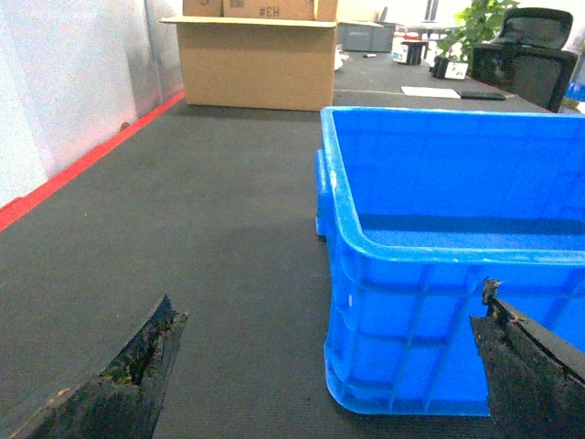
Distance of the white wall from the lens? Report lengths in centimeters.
The depth of the white wall is 73.0 centimetres.
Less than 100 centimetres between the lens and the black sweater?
The camera can't see the black sweater from here.
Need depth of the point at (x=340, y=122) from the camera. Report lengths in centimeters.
Measured from the camera, the point at (x=340, y=122) is 50.9 centimetres away.
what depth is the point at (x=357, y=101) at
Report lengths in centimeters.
The distance between the lens and the point at (x=357, y=101) is 134.5 centimetres.
